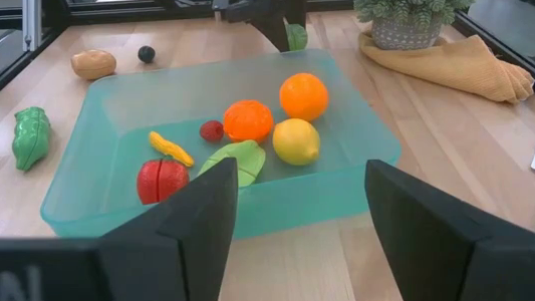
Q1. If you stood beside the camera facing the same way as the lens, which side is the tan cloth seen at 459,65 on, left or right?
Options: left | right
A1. right

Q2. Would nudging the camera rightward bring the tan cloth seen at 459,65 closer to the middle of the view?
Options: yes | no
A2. yes

